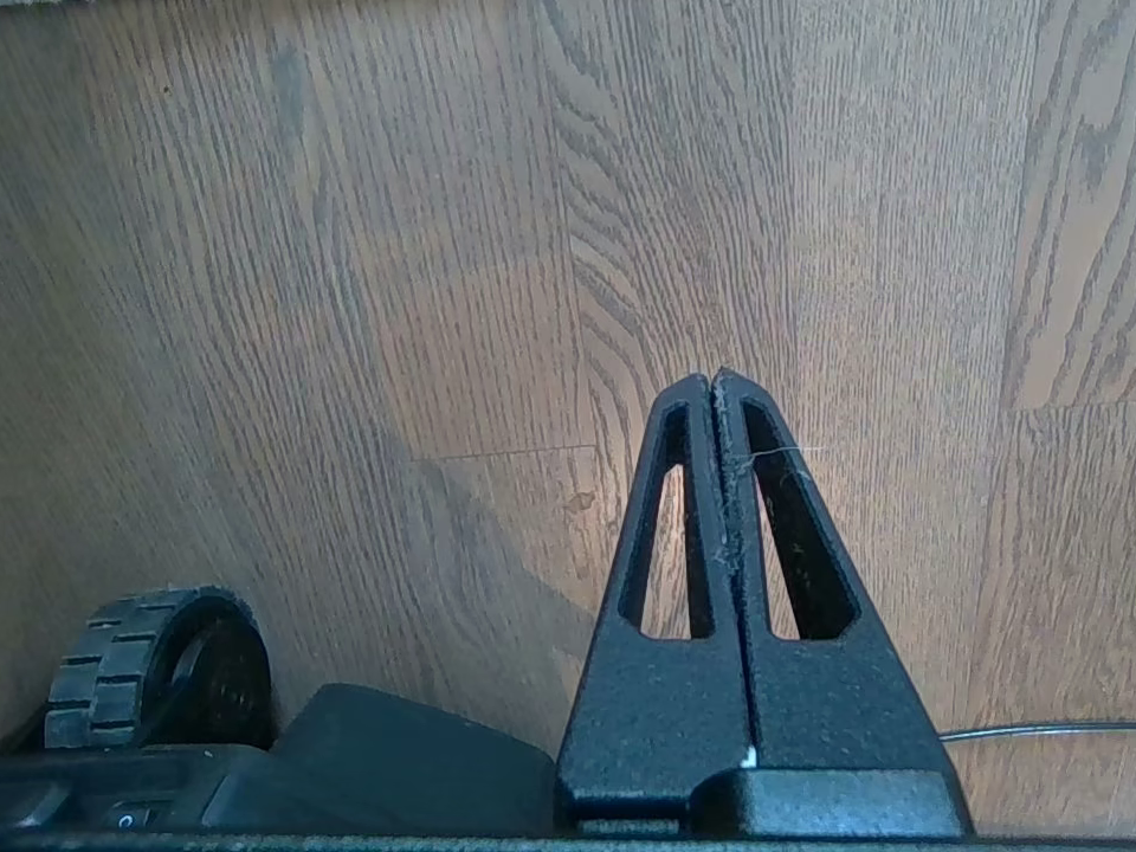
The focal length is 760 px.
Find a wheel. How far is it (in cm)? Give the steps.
Position in the image: (160, 682)
Endpoints: (58, 668), (268, 666)
Size in the image = √((268 - 58)² + (668 - 666)²) = 210 px
Actual size ≈ 12.2 cm
Depth = focal length · actual size / size in the image = 760 · 12.2 / 210 = 44.2 cm
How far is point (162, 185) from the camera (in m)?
0.41
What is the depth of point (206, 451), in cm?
48.2
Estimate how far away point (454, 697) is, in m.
0.56
